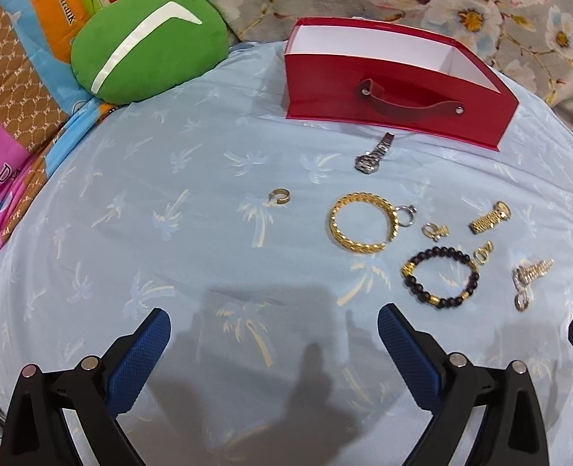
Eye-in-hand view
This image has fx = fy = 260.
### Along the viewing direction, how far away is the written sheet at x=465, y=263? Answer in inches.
No written sheet in this image.

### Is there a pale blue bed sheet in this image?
Yes.

